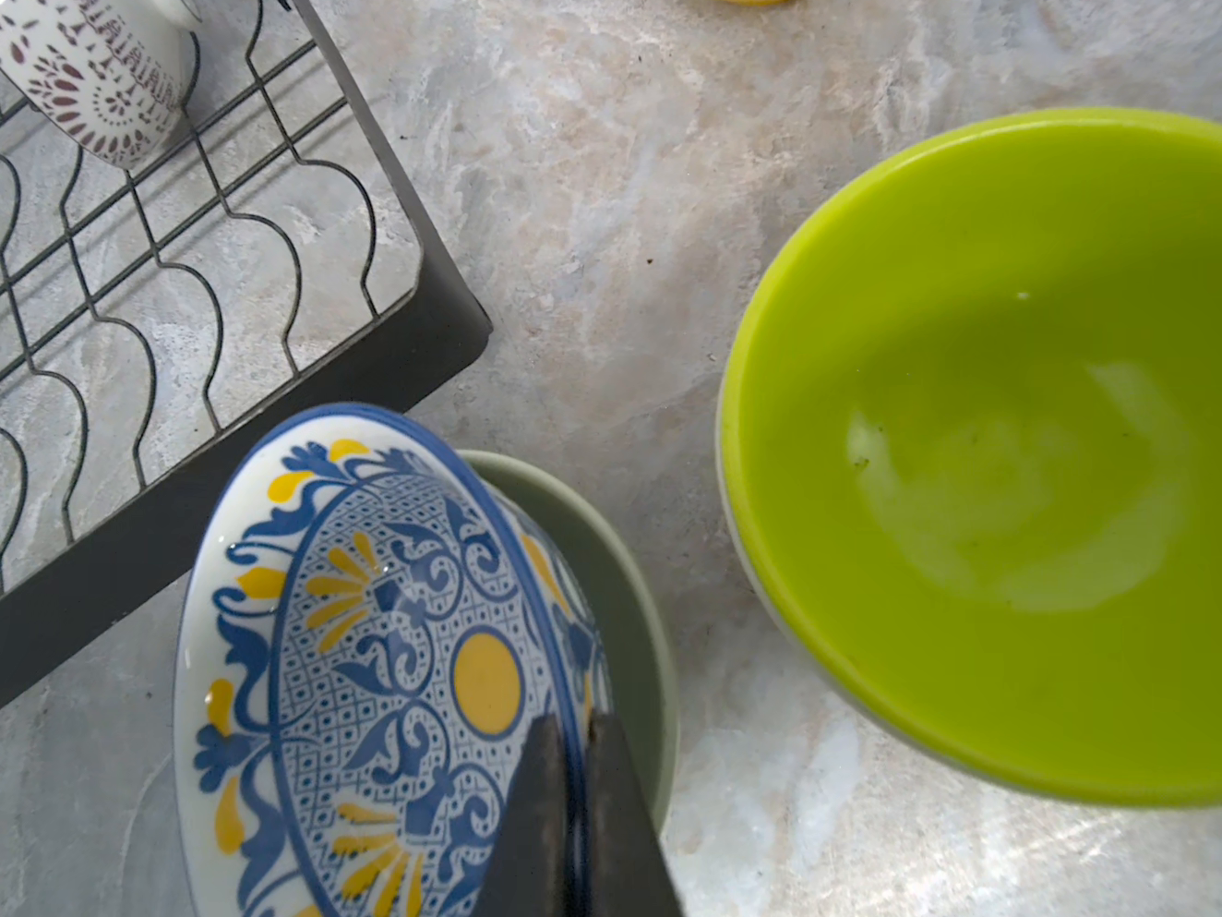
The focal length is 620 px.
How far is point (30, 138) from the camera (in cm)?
31.7
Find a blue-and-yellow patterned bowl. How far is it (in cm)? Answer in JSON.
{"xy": [390, 631], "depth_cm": 15.0}
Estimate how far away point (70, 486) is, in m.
0.259
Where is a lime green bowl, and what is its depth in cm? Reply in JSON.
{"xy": [1098, 396], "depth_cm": 14.6}
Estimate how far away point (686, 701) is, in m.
0.190
